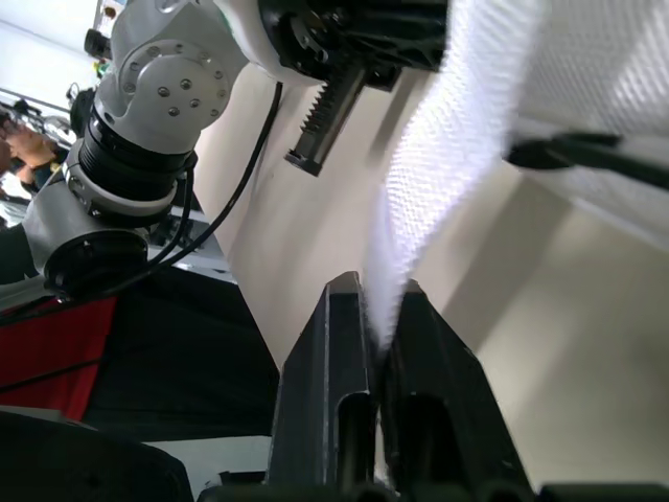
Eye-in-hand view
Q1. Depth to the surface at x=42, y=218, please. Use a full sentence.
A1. The depth at the surface at x=42, y=218 is 25.0 cm.

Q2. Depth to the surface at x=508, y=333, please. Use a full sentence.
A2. The depth at the surface at x=508, y=333 is 11.4 cm.

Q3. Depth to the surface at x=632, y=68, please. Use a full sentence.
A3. The depth at the surface at x=632, y=68 is 7.2 cm.

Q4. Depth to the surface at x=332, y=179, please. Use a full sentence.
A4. The depth at the surface at x=332, y=179 is 20.5 cm.

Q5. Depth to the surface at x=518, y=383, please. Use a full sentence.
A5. The depth at the surface at x=518, y=383 is 11.0 cm.

